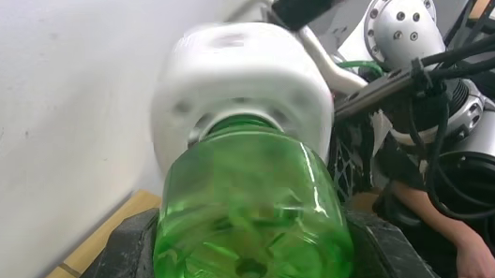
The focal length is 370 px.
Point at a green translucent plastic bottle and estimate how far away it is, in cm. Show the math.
Position in the image: (254, 245)
Edges: (162, 205), (349, 236)
Size in pixels = √((349 - 162)² + (236 - 205)²) = 190 px
Real size ≈ 3.9 cm
Depth = focal length × real size / size in pixels = 370 × 3.9 / 190 = 7.6 cm
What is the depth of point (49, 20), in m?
0.28
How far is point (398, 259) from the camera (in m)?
0.07
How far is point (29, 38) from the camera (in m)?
0.27
